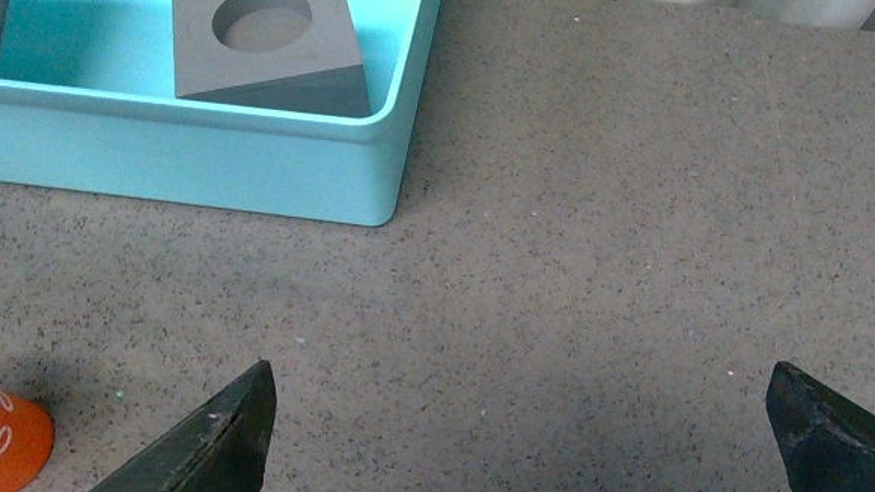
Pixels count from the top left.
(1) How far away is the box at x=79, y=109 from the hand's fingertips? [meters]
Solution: 0.255
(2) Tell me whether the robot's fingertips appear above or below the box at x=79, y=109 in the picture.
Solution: below
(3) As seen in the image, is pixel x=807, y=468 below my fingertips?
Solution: yes
